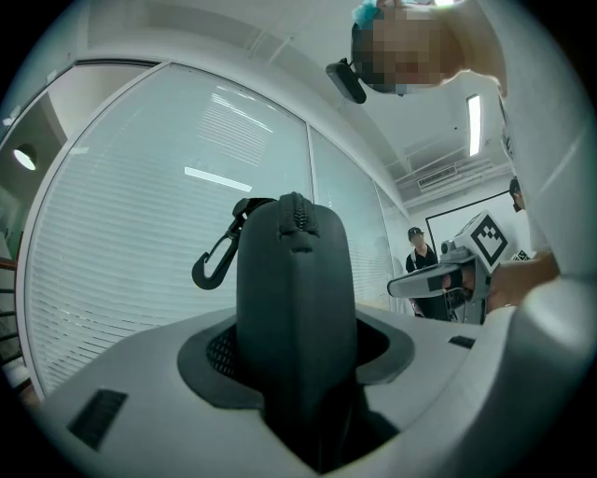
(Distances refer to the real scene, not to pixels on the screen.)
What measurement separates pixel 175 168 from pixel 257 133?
433 mm

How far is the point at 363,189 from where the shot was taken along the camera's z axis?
123.9 cm

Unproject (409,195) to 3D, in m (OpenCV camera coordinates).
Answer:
(2.694, -0.994, 2.818)

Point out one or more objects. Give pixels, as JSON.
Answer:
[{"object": "black clip hook", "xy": [215, 261]}, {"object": "zipper", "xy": [295, 214]}, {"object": "black glasses case", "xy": [293, 300]}]

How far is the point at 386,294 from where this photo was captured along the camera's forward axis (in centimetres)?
107.3

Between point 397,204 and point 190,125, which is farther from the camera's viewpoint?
point 397,204

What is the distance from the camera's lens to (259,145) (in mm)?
587

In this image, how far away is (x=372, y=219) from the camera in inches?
46.97

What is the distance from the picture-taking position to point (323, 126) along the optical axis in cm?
108.5

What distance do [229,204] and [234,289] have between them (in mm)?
276

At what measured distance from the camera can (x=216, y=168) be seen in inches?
17.12

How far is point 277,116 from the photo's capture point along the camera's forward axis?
0.734 m

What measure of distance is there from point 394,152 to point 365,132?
0.797 m

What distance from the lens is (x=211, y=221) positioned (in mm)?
392

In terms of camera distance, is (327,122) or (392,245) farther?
(392,245)

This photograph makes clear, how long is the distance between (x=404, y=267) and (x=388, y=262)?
70.3cm

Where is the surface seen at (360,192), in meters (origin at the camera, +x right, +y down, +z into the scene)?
(0.553, -0.392, 1.170)

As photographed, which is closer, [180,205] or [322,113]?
[180,205]
